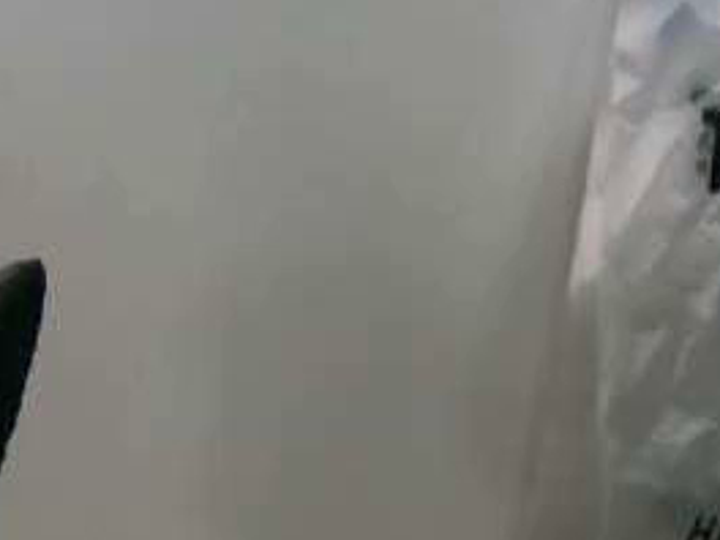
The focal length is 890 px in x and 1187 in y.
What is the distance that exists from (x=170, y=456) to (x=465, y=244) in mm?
191

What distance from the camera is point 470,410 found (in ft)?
1.65

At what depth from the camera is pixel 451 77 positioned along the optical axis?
449 mm

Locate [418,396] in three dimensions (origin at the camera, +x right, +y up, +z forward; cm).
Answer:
(3.3, -5.4, 49.9)

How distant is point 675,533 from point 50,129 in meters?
0.35

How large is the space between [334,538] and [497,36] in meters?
0.24

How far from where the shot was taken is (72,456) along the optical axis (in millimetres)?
505

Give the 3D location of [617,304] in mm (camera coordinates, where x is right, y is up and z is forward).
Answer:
(124, -13, 433)

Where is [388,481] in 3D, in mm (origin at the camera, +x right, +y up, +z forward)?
(16, -92, 514)

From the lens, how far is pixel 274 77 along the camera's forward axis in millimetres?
447

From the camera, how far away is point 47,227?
18.34 inches

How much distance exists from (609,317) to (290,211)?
0.17 meters

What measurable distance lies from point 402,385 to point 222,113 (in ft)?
0.49

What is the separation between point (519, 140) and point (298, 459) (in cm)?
18.3

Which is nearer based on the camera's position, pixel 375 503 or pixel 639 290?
pixel 639 290

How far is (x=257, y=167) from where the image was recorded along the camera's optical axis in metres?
0.46

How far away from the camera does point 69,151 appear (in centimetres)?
45.4

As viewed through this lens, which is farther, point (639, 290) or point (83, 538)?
point (83, 538)

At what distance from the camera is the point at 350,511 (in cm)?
51.9

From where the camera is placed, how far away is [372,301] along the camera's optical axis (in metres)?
0.48
